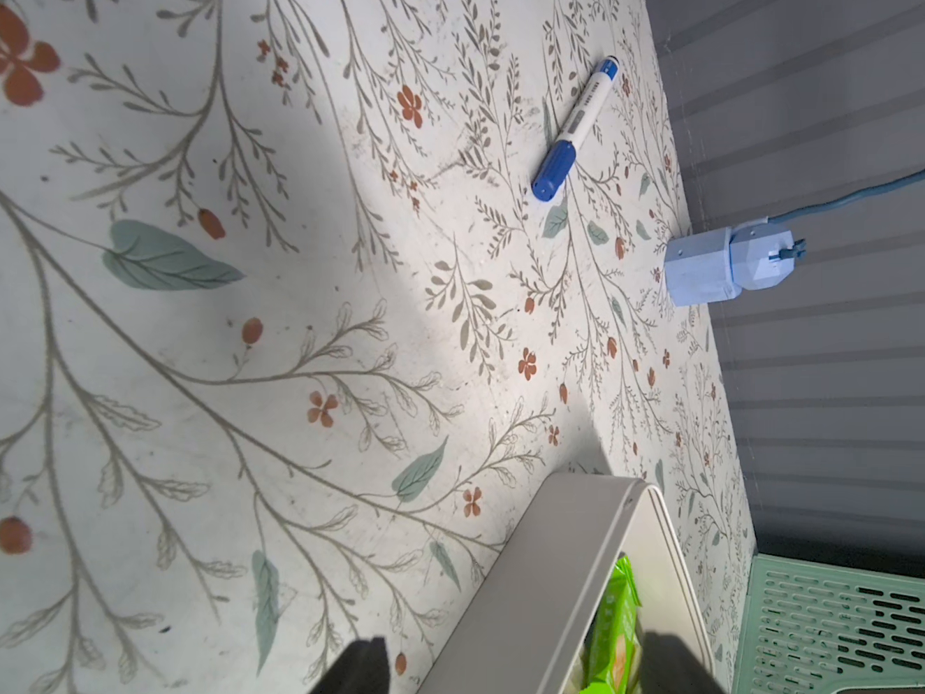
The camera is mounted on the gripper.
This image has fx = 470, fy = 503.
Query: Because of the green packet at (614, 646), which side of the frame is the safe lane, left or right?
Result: Left.
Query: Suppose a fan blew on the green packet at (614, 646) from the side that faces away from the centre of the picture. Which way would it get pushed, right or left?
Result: Left.
